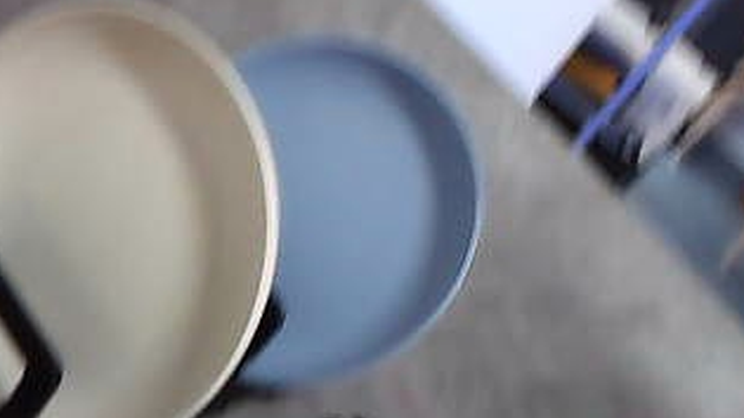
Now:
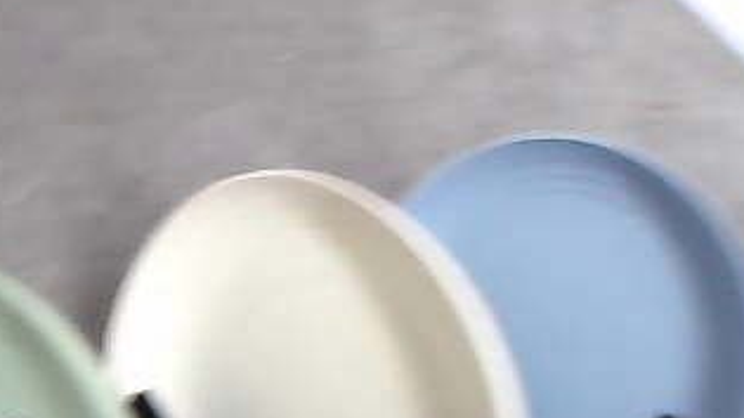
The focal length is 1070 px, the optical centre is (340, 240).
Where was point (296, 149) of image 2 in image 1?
hidden
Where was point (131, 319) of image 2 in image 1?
out of view
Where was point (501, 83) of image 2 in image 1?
hidden
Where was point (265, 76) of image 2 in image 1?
hidden
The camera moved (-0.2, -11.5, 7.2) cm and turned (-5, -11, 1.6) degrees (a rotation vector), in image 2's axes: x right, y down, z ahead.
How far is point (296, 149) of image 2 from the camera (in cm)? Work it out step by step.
Match in image 1: hidden, so can't triangulate
Estimated depth ≈ 67.1 cm
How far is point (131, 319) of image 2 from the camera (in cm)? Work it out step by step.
Match in image 1: out of view, so can't triangulate
Estimated depth ≈ 46.0 cm
